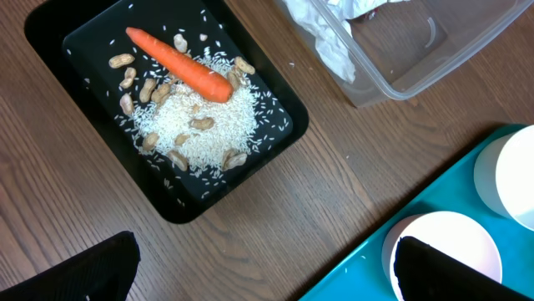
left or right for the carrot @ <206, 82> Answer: Left
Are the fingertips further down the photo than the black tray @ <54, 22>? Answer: Yes
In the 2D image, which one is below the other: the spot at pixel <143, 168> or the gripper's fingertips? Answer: The gripper's fingertips
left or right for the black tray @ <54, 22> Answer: Left
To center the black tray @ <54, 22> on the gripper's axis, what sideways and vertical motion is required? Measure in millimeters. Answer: Left by 234 millimeters; up by 69 millimeters
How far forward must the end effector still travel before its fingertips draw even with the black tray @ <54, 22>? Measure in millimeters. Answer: 255 millimeters
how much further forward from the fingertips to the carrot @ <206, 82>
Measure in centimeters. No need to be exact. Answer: 22 centimeters
